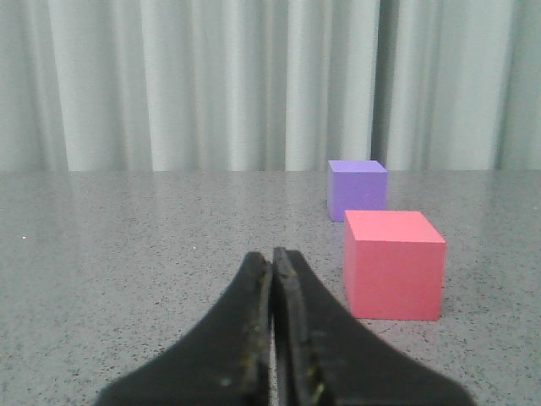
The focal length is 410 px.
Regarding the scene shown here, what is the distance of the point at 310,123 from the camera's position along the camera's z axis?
70.6 cm

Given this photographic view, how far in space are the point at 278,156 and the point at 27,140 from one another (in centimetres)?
43.6

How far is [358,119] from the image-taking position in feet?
2.295

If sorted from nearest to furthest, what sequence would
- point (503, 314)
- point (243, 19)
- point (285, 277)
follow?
1. point (285, 277)
2. point (503, 314)
3. point (243, 19)

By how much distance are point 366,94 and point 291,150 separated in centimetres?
15.5

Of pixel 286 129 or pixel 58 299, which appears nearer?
pixel 58 299

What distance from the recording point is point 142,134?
72.8cm

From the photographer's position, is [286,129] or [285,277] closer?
[285,277]

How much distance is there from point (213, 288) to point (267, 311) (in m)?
0.253

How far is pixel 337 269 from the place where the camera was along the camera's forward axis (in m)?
0.368

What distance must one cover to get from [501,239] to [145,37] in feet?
1.864

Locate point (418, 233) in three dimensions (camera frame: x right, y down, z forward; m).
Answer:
(0.103, 0.034, 0.292)

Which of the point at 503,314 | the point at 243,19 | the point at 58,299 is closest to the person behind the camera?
the point at 503,314

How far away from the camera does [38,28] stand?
0.671 m

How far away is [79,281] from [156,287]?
0.227 ft

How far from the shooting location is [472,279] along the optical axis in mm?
351

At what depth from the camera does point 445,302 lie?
317mm

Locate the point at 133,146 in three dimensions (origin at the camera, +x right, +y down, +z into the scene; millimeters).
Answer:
(-244, -67, 740)

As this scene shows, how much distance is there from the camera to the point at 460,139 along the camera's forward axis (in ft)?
2.364

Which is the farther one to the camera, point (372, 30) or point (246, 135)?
point (246, 135)

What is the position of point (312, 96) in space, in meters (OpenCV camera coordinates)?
(0.069, -0.148, 0.694)

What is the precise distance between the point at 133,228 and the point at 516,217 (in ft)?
1.438

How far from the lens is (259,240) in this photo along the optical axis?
431 mm
